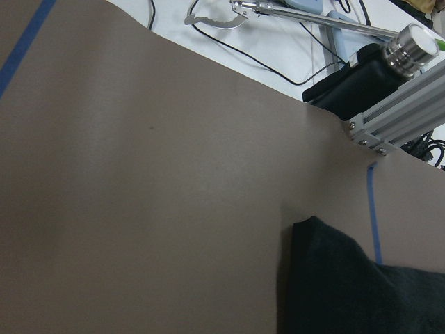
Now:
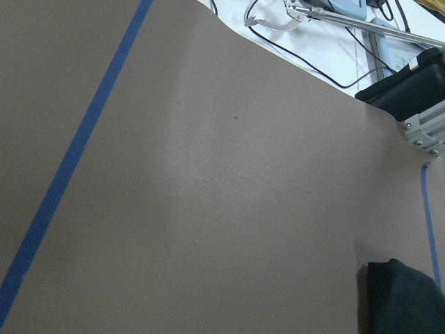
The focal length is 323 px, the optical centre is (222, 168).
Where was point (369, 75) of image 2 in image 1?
[326, 70]
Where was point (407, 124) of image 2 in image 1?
[352, 123]
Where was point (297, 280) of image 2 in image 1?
[216, 304]
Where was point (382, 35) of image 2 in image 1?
[339, 29]
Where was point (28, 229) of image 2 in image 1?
out of view
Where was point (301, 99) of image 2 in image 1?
[232, 103]
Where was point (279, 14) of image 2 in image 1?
[226, 11]
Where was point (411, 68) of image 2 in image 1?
[351, 65]
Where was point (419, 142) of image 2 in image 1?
[364, 142]
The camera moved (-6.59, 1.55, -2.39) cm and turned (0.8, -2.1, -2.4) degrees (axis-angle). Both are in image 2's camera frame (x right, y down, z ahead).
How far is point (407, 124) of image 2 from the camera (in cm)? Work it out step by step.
In image 1: (352, 123)
Lens distortion: small
With the camera's turn undone = (352, 123) rotated by (-0.8, 2.1, 2.4) degrees = (367, 133)
Parallax in x = 367 - 407 = -40 px
Pixels from centre = 367 - 222 = 145 px
Depth = (focal length * move right - pixels from centre * move ahead) / parallax = (323 * (-6.59) - 145 * (-2.39)) / (-40) = (-2128.57 - (-346.55)) / (-40) = -1782.02 / (-40) = 44.6 cm
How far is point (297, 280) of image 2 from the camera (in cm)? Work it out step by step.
In image 1: (216, 304)
Lens distortion: small
With the camera's turn undone = (216, 304) rotated by (-0.8, 2.1, 2.4) degrees = (222, 309)
Parallax in x = 222 - 297 = -75 px
Pixels from centre = 222 - 222 = 0 px
Depth = (focal length * move right - pixels from centre * move ahead) / parallax = (323 * (-6.59) - 0 * (-2.39)) / (-75) = (-2128.57 - 0) / (-75) = -2128.57 / (-75) = 28.4 cm
